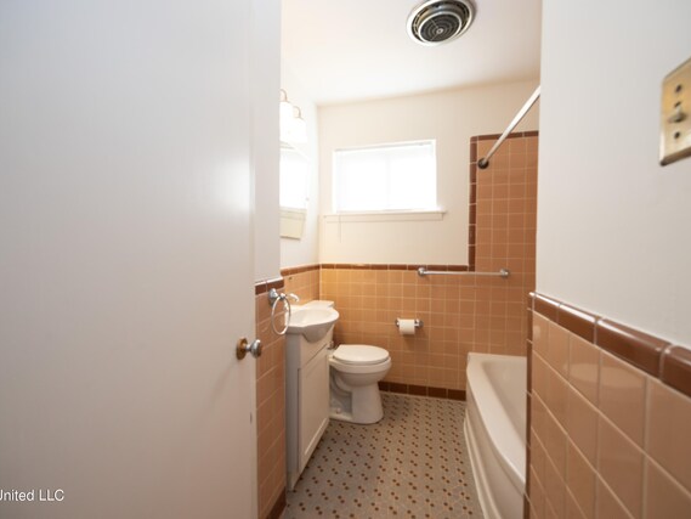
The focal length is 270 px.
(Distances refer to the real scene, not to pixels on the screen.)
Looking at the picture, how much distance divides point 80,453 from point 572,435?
2.80ft

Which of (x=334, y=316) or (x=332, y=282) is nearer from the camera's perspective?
(x=334, y=316)

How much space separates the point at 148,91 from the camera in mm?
532

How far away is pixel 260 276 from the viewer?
1.03 meters

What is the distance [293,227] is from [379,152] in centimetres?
103

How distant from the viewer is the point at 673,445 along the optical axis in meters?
0.31

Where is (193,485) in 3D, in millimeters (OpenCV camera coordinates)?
(-362, 538, 644)

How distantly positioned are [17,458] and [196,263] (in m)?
0.40

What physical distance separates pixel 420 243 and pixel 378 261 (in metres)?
0.37

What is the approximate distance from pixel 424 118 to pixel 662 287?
2.16m

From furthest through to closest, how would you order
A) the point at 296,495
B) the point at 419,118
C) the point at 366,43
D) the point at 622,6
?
the point at 419,118 > the point at 366,43 > the point at 296,495 > the point at 622,6

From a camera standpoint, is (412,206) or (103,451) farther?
(412,206)

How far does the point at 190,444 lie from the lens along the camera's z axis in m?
0.63

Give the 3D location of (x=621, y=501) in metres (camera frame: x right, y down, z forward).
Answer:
(0.40, 0.35, 0.39)

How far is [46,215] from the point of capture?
382mm

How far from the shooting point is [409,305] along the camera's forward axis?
2188mm

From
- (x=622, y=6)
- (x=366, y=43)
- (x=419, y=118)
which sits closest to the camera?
(x=622, y=6)

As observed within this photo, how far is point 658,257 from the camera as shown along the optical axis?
1.13ft

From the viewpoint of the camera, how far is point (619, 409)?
39 cm

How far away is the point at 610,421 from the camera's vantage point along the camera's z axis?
1.35ft

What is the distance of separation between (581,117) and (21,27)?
0.90 m

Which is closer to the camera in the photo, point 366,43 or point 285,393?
point 285,393

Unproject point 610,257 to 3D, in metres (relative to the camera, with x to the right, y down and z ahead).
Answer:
(0.43, 0.00, 0.43)
